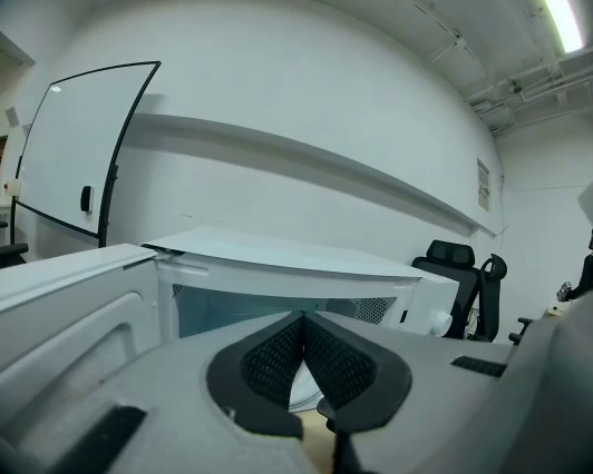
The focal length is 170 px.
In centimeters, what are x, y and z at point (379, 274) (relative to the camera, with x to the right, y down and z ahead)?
(10.4, 4.8, 19.7)

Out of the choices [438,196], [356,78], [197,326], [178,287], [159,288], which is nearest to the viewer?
[159,288]

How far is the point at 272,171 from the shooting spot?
0.869 metres

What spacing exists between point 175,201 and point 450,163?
1.996m

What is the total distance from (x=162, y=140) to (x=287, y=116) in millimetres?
721

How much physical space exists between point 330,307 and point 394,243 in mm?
917

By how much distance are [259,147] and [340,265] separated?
85.9 centimetres

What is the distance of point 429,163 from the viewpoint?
0.951m

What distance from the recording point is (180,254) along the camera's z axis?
0.423ft

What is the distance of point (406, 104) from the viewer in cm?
87.6

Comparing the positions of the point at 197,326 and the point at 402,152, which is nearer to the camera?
the point at 197,326

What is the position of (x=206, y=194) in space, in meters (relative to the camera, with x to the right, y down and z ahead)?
(-0.475, -0.224, 0.814)

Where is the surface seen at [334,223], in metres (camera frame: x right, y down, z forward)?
(0.226, -0.081, 0.966)

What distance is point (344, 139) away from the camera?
797 millimetres

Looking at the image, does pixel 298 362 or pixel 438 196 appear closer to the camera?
pixel 298 362

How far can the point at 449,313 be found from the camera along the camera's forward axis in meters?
0.215

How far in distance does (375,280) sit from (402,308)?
9.2 cm

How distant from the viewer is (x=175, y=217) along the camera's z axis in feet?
2.593

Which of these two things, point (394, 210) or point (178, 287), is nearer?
point (178, 287)

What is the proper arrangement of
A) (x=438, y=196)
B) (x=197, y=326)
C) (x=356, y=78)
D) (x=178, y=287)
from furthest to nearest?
(x=438, y=196)
(x=356, y=78)
(x=197, y=326)
(x=178, y=287)

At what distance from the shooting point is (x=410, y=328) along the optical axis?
220mm

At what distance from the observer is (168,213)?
2.559ft

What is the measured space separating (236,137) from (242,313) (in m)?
0.841
